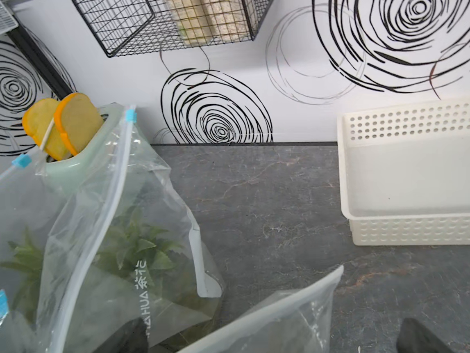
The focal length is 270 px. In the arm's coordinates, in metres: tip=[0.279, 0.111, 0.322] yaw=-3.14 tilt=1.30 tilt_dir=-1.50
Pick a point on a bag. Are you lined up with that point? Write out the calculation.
Bag: pixel (129, 264)
Going straight down, the gripper lands: below the image
Error right in the image ≈ -0.180 m
Error up in the image ≈ 0.110 m
Image right, in the arm's axes = (cos(yaw), sin(yaw)) = (cos(-3.14), sin(-3.14)) = (-1.000, -0.002)
Image up, in the arm's axes = (-sin(yaw), cos(yaw)) = (0.002, -1.000)
Move = error right * image right + error up * image up = -0.180 * (-1.000, -0.002) + 0.110 * (0.002, -1.000) = (0.180, -0.110) m
Target = tip + move = (0.279, 0.111) + (0.180, -0.110) = (0.459, 0.001) m
Distance to move = sqrt(0.180^2 + (-0.110)^2) = 0.211 m
Lined up (within 0.02 m)? 0.211 >= 0.02, so no
